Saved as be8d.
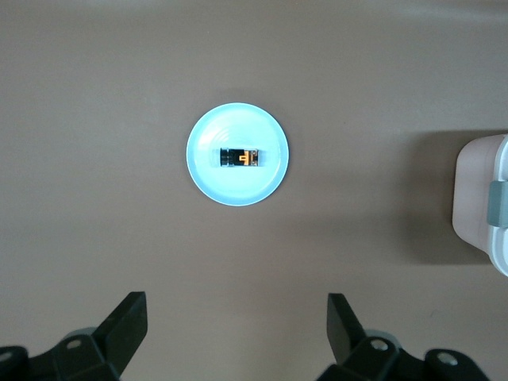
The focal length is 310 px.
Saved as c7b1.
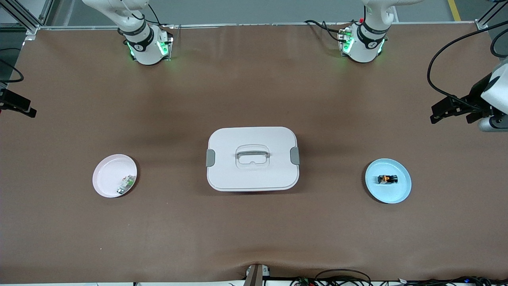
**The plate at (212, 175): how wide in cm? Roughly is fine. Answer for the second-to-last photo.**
19

